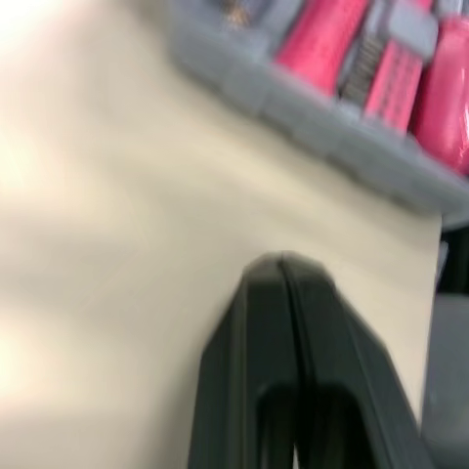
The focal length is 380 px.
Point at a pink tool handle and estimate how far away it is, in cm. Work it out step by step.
Location: (314, 49)
Edge pixels: (294, 27), (347, 47)
Span in pixels = sqrt((347 - 294)**2 + (47 - 27)**2) = 57 px
Real span ~ 1.9 cm
Distance = focal length * real span / span in pixels = 380 * 1.9 / 57 = 12.7 cm
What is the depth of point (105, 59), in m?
0.10
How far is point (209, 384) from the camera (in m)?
0.06
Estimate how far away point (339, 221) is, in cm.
11.4
